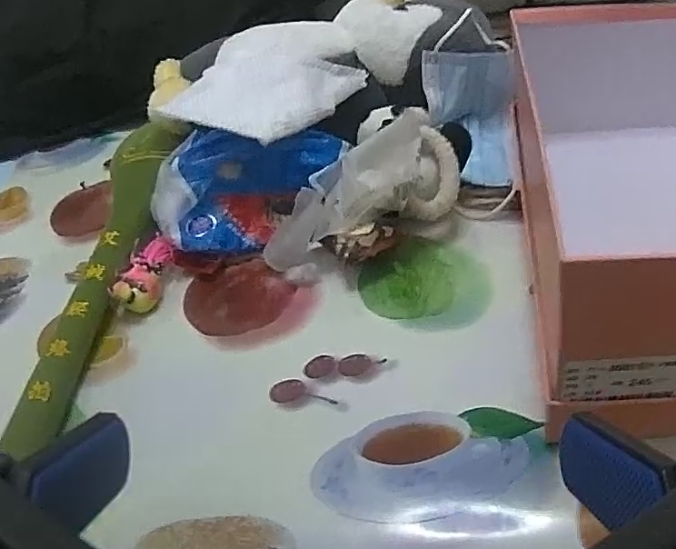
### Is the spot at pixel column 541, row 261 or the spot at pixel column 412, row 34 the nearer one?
The spot at pixel column 541, row 261

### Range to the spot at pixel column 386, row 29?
566 millimetres

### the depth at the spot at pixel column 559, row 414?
316 millimetres

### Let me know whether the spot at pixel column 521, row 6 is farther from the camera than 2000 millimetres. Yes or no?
No

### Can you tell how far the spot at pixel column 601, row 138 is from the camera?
552 millimetres

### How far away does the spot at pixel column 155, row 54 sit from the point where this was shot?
694 millimetres

